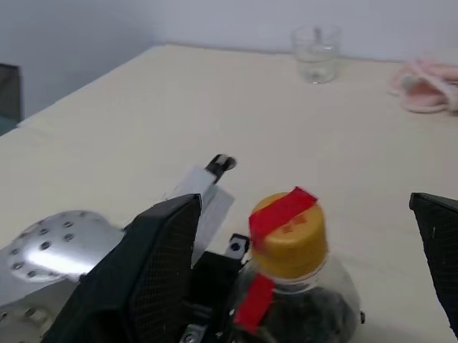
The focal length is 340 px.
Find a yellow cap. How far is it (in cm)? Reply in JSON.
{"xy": [291, 252], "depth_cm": 12.1}
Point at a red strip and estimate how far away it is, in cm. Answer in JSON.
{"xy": [271, 217], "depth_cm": 12.7}
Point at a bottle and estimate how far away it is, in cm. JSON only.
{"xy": [309, 325], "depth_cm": 14.8}
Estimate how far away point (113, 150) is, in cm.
51.3
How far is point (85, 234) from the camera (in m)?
0.188
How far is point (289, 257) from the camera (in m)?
0.122
